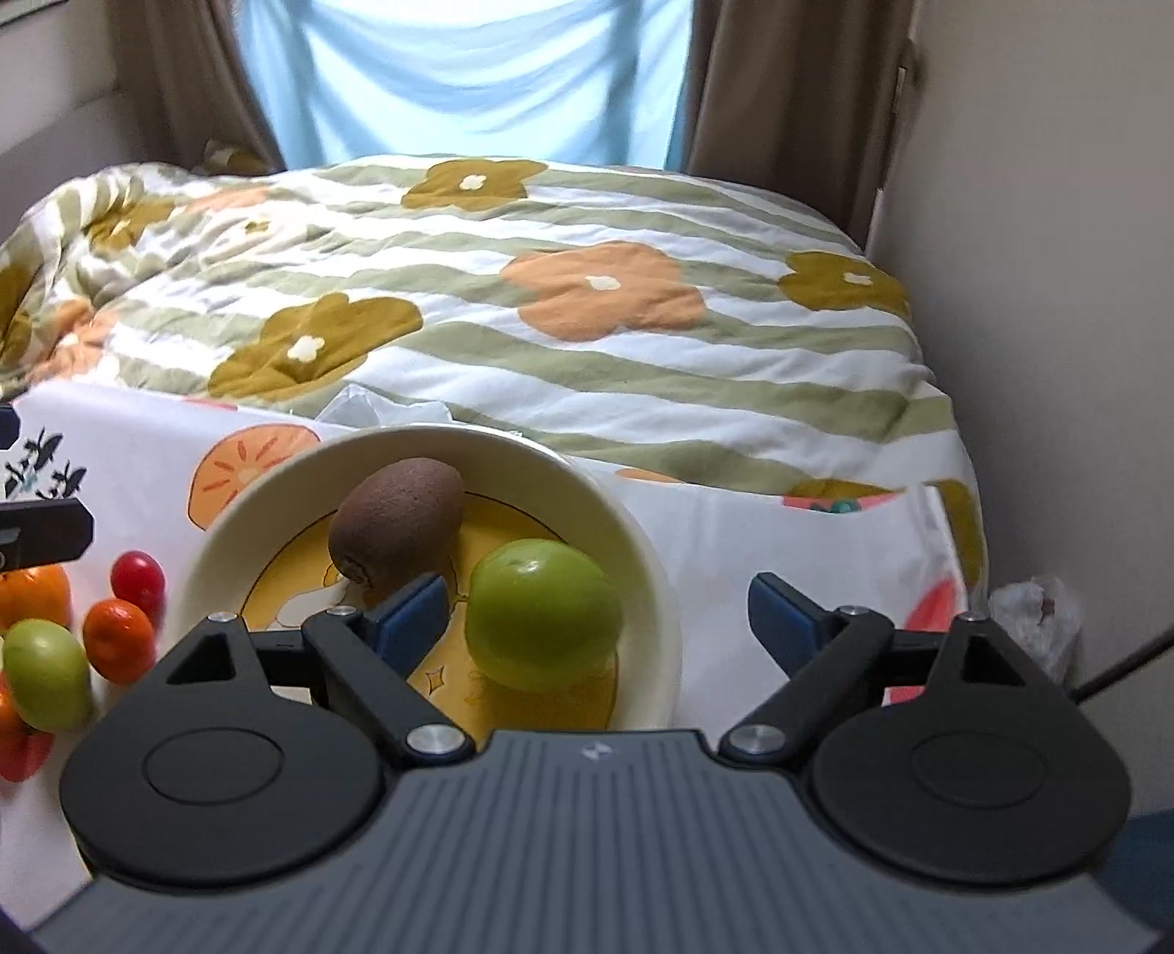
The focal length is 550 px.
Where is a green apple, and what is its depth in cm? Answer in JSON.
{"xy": [544, 617], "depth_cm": 16.1}
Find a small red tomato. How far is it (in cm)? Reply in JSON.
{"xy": [136, 577], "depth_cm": 18.6}
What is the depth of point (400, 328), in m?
0.66
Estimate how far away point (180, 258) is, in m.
0.82
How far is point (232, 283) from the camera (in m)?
0.77
